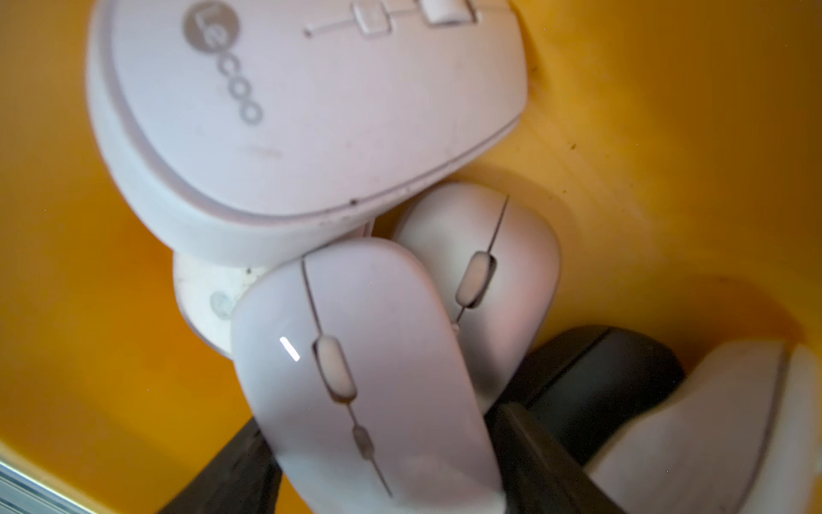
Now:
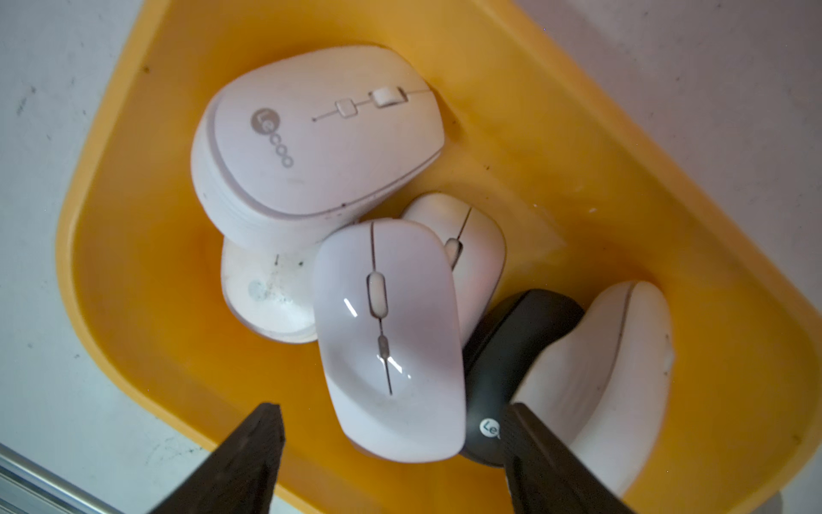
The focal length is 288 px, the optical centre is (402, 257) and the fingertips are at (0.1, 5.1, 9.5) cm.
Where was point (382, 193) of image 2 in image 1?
[421, 184]
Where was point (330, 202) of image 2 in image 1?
[329, 197]
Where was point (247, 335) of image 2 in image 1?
[212, 357]
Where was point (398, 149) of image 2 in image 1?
[454, 108]
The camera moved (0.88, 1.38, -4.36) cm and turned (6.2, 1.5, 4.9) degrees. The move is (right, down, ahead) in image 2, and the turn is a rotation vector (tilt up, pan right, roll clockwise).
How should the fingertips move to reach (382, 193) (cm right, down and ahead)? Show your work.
In image 1: (421, 184)
Lens distortion: small
Corrected for the turn = (421, 184) rotated by (-6.2, -1.5, -4.9) degrees = (408, 215)
Parallax in x = 408 - 382 = 26 px
Pixels from centre = 408 - 402 = 6 px
Depth = (focal length · move right - pixels from centre · move ahead) / parallax = (288 · 0.88 - 6 · (-4.36)) / 26 = (253.44 - (-26.16)) / 26 = 279.6 / 26 = 10.8 cm
Right of the camera ≈ -0.7 cm
Down from the camera ≈ -2.2 cm
Offset = (right, down, depth) - fingertips = (-0.7, -2.2, 10.8) - (0.1, 5.1, 9.5) = (-0.8, -7.3, 1.3) cm
Between the fingers? no
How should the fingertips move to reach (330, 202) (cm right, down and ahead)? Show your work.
In image 1: (329, 197)
Lens distortion: small
Corrected for the turn = (329, 197) rotated by (-6.2, -1.5, -4.9) degrees = (319, 235)
Parallax in y = 235 - 202 = 33 px
Pixels from centre = 235 - 257 = -22 px
Depth = (focal length · move down - pixels from centre · move ahead) / parallax = (288 · 1.38 - (-22) · (-4.36)) / 33 = (397.44 - 95.92) / 33 = 301.52 / 33 = 9.1 cm
Right of the camera = (x - centre x) · depth / focal length = (330 - 402) · 9.1 / 288 = -2.3 cm
Down from the camera = (y - centre y) · depth / focal length = (202 - 257) · 9.1 / 288 = -1.7 cm
Offset = (right, down, depth) - fingertips = (-2.3, -1.7, 9.1) - (0.1, 5.1, 9.5) = (-2.4, -6.8, -0.4) cm
Between the fingers? no
